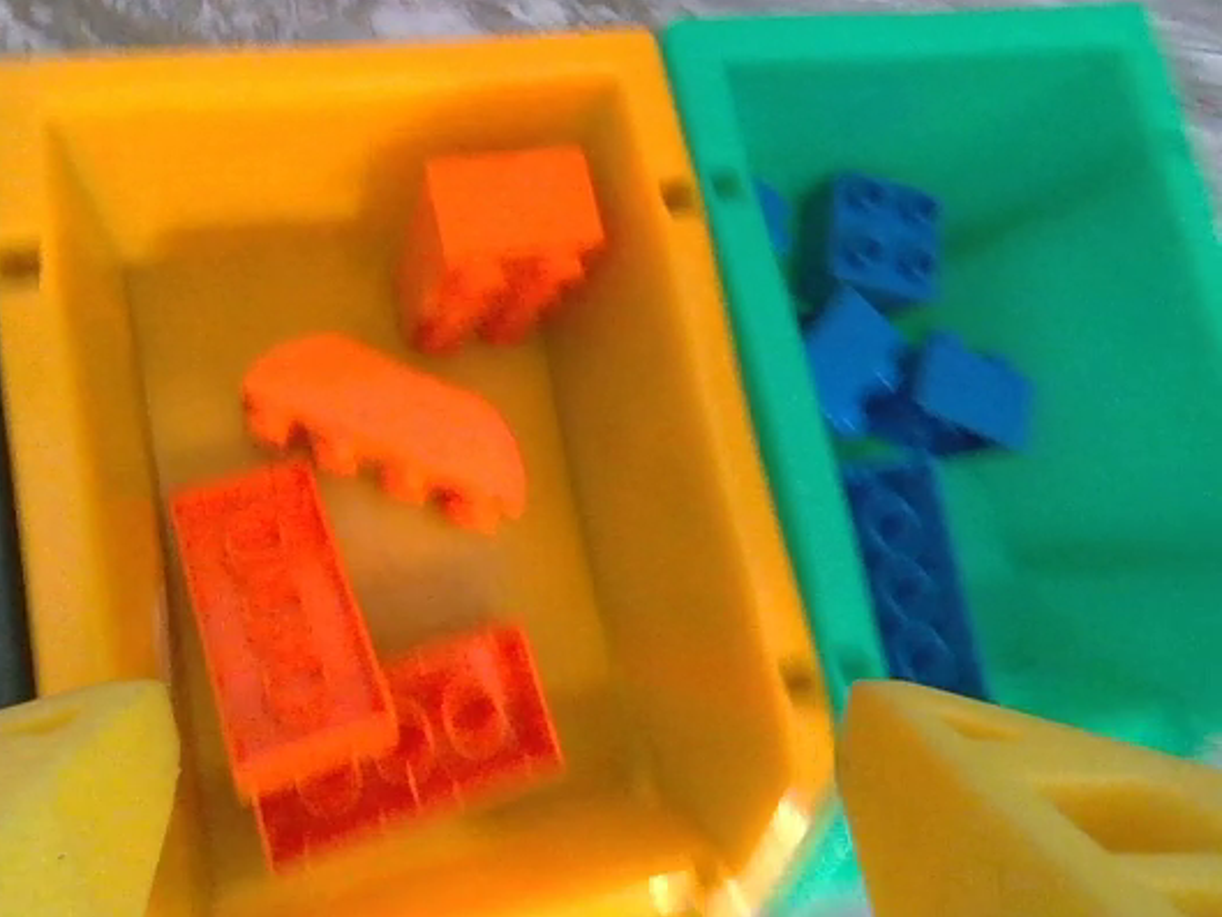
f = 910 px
Prompt: The red-orange studded plastic brick at (x=289, y=657) — how wide is it in reality (inches)?
Response: 1.2 in

Prompt: How long is the red-orange studded plastic brick at (x=289, y=657) from one end to the other (inches)?
Response: 2.5 in

Prompt: Give me the depth of the yellow-orange bin. Use inches.
Response: 7.2 in

Prompt: Which object lies further away from the lens, the red-orange studded plastic brick at (x=289, y=657) or the blue brick at (x=855, y=349)?
Response: the blue brick

